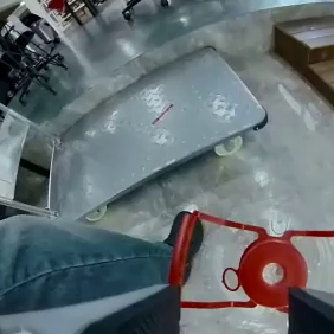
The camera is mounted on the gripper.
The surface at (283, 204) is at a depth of 0.55 m.
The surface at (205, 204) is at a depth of 0.70 m.
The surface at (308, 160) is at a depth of 0.57 m.
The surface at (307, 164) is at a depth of 0.56 m.
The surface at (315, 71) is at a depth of 0.65 m.
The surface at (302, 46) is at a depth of 0.66 m.
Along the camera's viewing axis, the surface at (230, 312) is 0.48 m out.
